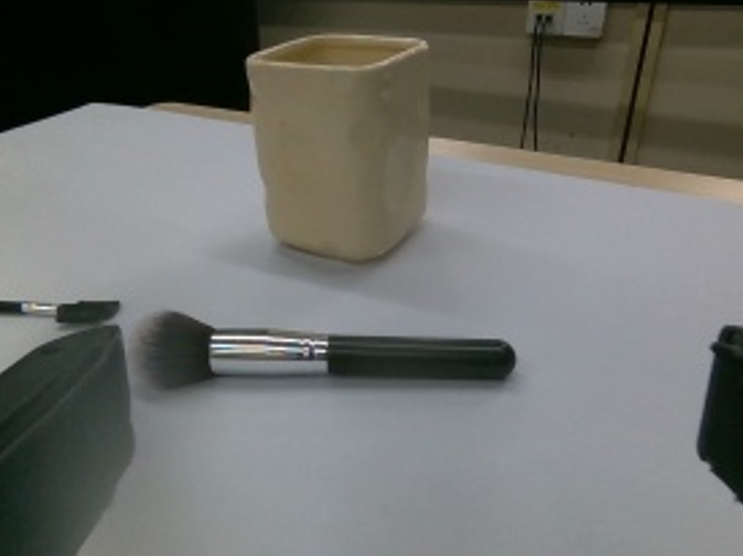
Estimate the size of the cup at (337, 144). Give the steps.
Real size ≈ 13.4 cm
Opposite edges: (337, 36), (337, 256)
Apparent size = 256 − 36 = 220 px
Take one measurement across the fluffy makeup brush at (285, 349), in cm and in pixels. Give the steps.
Real size ≈ 15.4 cm
Opposite edges: (142, 349), (511, 349)
Apparent size = 511 − 142 = 369 px
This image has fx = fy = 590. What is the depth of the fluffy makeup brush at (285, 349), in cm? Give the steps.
Depth = focal length × real size / apparent size = 590 × 15.4 / 369 = 24.6 cm
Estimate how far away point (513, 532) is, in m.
0.188
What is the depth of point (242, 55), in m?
1.373
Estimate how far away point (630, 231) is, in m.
0.354
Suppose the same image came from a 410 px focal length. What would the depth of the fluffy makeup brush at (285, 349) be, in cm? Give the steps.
Depth = focal length × real size / apparent size = 410 × 15.4 / 369 = 17.1 cm
